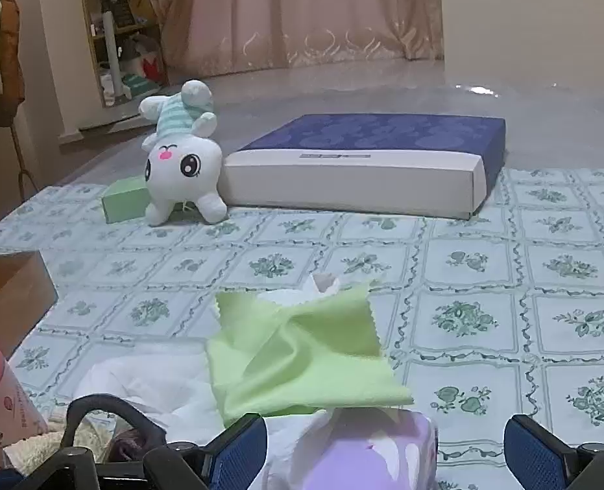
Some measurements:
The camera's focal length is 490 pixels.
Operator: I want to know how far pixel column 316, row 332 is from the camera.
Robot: It's about 22.7 centimetres away.
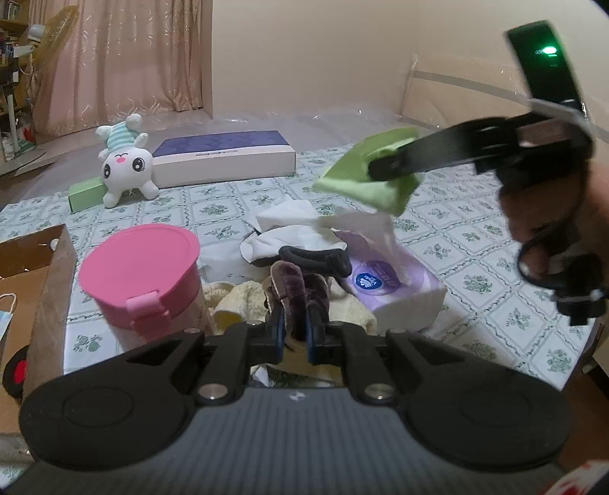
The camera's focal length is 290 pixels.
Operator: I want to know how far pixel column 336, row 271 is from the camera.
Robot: It's about 24.4 centimetres away.
